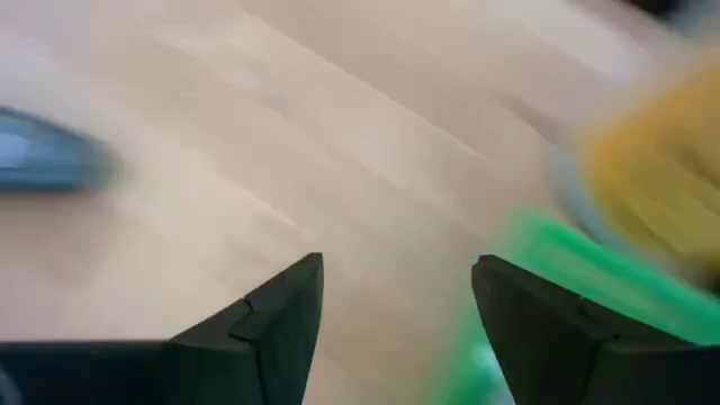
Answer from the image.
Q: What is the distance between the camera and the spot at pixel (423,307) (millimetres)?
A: 194 millimetres
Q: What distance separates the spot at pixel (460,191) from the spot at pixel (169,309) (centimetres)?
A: 16.8 centimetres
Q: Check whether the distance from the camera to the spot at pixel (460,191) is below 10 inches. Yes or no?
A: Yes
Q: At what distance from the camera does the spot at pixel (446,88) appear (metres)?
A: 0.229 metres
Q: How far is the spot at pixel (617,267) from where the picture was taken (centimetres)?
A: 20.4 centimetres
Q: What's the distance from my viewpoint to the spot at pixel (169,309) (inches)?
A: 7.4 inches
